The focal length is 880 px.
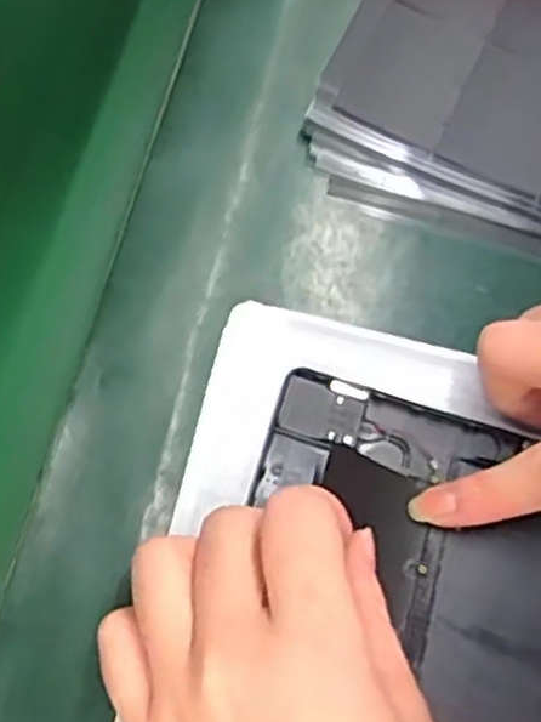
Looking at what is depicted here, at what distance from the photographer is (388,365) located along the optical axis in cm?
33.6

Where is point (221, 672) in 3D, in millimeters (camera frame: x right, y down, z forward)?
(-13, 79, 230)

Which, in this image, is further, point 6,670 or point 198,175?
point 198,175

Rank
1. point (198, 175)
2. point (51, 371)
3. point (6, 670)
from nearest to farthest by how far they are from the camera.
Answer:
point (6, 670)
point (51, 371)
point (198, 175)

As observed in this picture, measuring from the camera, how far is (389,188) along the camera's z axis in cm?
37.0

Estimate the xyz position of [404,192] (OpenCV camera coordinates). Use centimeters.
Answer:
(5.5, -7.0, 37.0)

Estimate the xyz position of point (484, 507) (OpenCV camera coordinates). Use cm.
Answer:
(7.0, 4.8, 30.4)

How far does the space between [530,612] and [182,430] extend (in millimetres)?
132

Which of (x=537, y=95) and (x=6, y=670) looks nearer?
(x=6, y=670)

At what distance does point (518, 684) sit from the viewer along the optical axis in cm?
29.9

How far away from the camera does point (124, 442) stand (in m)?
0.311

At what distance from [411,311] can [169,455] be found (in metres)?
0.111

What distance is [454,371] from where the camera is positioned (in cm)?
33.9

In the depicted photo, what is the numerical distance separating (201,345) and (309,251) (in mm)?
62

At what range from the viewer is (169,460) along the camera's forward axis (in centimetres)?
31.1

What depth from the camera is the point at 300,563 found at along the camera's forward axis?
237mm

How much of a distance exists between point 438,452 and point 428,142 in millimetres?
130

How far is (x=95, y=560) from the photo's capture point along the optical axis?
0.973 feet

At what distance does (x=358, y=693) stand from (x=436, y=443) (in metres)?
0.121

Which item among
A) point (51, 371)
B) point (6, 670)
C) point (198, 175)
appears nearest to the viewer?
point (6, 670)

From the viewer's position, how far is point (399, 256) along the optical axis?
14.13 inches

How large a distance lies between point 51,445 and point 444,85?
227mm

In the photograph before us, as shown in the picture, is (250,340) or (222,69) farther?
(222,69)
